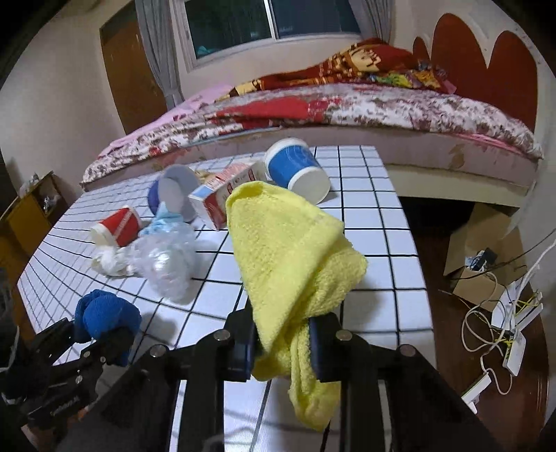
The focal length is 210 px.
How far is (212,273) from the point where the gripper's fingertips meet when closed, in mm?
111

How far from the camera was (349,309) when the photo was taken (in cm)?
15.6

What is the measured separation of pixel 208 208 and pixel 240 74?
6.238ft

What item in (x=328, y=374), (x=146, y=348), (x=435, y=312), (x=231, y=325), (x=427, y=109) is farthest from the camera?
(x=435, y=312)

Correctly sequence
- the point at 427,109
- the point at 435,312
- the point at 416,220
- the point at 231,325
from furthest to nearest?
the point at 416,220 → the point at 435,312 → the point at 427,109 → the point at 231,325

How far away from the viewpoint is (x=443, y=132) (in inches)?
14.01

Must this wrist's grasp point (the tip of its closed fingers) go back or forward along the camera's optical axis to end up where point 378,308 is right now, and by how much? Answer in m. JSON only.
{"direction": "forward", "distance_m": 0.021}

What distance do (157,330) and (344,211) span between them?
24.3cm

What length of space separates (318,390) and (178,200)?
27.5 cm

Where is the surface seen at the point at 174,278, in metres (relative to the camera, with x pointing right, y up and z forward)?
(-0.098, -0.036, 0.178)

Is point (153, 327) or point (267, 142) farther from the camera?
point (267, 142)

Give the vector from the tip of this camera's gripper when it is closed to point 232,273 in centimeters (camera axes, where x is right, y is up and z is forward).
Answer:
(-4.8, 0.3, 8.0)

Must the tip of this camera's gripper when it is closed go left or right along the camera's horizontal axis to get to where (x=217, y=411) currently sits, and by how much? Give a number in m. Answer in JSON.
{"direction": "left", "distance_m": 0.019}

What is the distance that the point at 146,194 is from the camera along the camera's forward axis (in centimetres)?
42.3

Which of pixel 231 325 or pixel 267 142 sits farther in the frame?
pixel 267 142

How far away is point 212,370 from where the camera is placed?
5.9 centimetres

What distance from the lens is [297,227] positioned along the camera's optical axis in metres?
0.099

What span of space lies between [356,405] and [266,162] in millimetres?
284

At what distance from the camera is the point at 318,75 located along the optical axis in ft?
3.401

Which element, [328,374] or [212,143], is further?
[212,143]

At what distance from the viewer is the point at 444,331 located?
45.4 cm

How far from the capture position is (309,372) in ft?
0.272

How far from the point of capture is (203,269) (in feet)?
0.721

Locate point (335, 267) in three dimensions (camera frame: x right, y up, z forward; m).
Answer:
(0.025, -0.012, 0.092)

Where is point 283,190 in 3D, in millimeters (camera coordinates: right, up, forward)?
(1, 26, 110)

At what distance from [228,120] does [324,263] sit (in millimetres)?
512

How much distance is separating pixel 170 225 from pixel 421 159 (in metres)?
0.552
